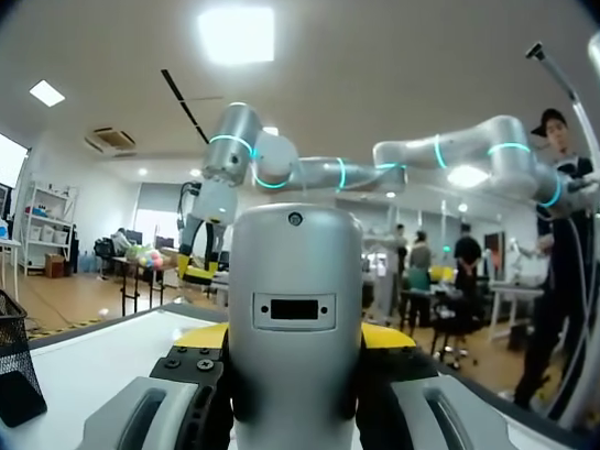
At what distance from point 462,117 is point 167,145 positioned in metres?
4.441

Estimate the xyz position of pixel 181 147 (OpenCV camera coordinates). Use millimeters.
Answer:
(-2077, -1356, 3553)

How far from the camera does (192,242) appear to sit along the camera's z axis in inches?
16.77

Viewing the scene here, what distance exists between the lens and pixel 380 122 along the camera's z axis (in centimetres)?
260.9

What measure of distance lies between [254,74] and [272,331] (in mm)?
2494

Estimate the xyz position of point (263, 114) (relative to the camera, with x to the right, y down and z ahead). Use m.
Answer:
(-0.455, -1.388, 2.685)

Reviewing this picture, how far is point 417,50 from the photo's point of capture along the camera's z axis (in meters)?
1.384

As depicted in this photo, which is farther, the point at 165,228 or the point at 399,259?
the point at 165,228

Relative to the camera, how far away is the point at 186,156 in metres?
3.849

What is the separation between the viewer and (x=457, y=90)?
1.692 m

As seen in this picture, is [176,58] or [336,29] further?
[176,58]

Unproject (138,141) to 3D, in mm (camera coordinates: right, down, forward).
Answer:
(-2809, -1466, 3155)

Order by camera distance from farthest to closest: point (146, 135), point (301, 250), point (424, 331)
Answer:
point (146, 135) → point (424, 331) → point (301, 250)

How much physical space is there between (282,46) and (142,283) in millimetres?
4430

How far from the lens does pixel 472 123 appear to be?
2.085 metres

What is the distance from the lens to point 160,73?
5.757 ft

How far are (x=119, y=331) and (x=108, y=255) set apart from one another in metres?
4.893

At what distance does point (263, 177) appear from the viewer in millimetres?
559

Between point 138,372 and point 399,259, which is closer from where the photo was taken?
point 138,372

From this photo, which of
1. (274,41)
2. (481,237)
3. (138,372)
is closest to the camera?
(138,372)

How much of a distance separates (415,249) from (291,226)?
2.864 metres

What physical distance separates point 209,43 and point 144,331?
209.4 centimetres

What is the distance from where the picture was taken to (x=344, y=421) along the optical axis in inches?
2.60
